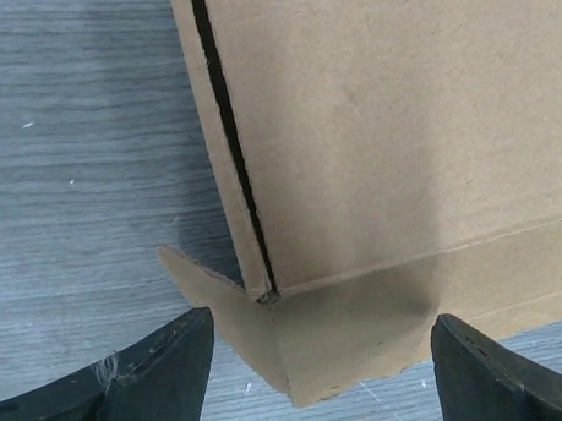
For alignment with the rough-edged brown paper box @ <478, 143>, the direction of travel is right.
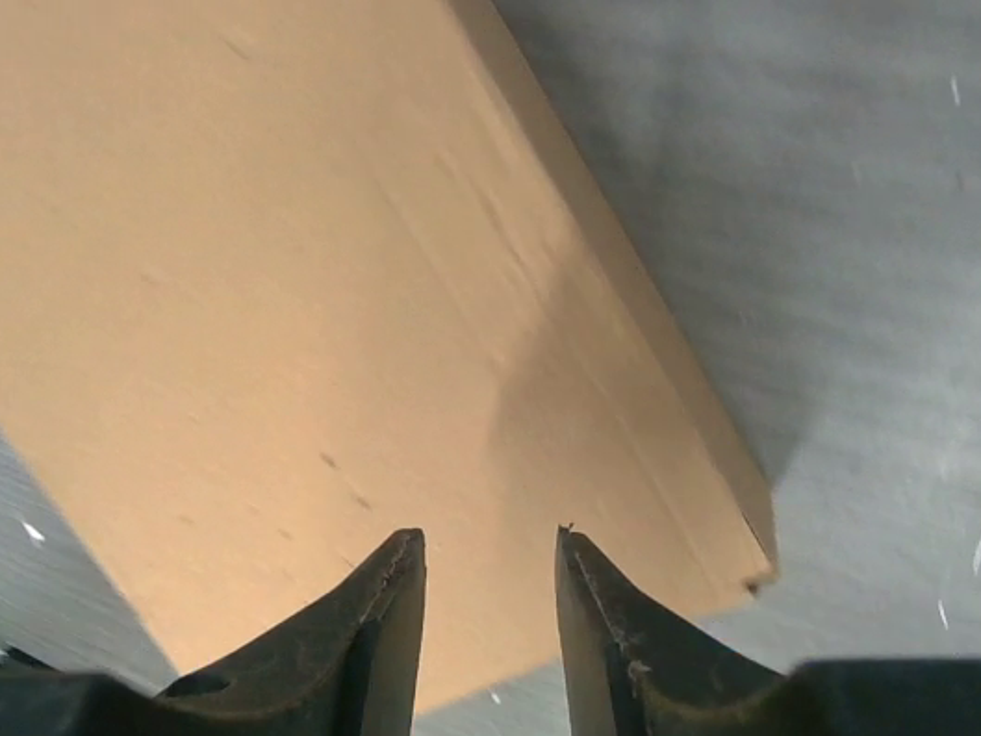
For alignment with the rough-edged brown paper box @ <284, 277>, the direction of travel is left.
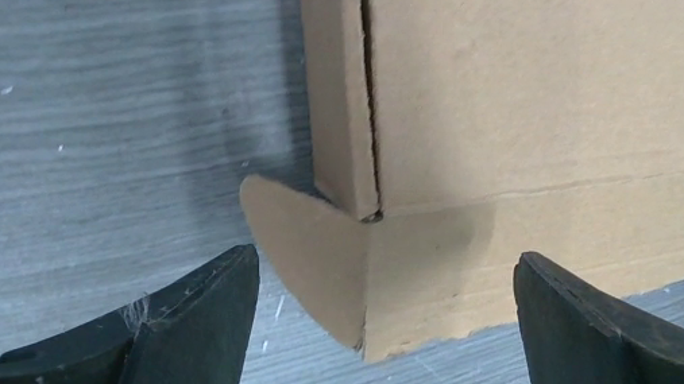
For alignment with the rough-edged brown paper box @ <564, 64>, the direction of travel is right.
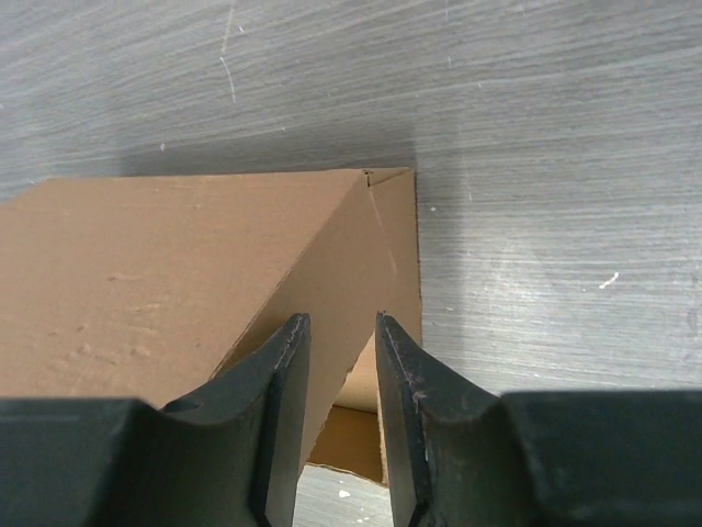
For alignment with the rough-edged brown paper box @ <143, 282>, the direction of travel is left.
